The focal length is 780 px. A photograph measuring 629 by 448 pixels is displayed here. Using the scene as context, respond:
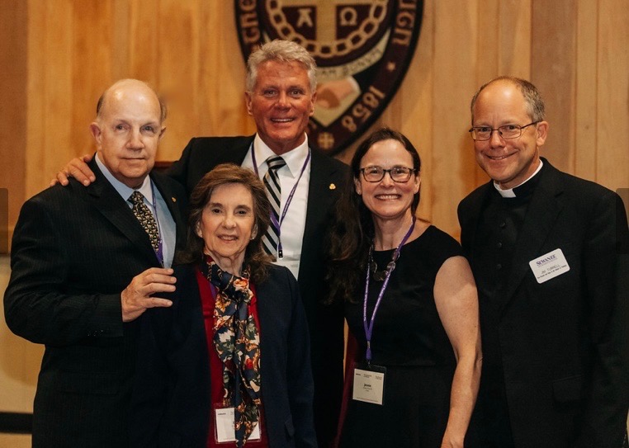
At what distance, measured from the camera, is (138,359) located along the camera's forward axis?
230 centimetres

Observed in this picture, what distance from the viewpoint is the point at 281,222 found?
298cm

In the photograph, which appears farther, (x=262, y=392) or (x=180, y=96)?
(x=180, y=96)

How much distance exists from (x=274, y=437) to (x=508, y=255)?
0.95 m

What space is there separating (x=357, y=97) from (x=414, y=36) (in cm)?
40

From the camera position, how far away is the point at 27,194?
4273mm

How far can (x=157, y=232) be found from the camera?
257 centimetres

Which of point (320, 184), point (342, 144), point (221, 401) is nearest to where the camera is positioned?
point (221, 401)

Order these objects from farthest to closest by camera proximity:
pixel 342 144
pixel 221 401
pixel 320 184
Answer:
pixel 342 144
pixel 320 184
pixel 221 401

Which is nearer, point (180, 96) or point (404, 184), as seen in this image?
point (404, 184)

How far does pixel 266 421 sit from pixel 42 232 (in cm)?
88

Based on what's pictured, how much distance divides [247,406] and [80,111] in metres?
2.51

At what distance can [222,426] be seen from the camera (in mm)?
2236

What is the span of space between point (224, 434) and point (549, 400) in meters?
1.01

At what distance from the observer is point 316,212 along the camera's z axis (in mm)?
2959

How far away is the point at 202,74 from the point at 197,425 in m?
2.30

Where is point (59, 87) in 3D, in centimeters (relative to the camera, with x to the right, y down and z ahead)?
(-139, -75, 425)

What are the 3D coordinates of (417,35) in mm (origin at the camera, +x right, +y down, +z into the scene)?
(503, -920, 3812)

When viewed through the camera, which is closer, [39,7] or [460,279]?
[460,279]

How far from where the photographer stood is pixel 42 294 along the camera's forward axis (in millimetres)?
2344

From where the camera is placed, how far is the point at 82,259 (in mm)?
2400

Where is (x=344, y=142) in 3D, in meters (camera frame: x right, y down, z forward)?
(0.15, -0.41, 3.90)

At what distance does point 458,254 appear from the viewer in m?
2.54
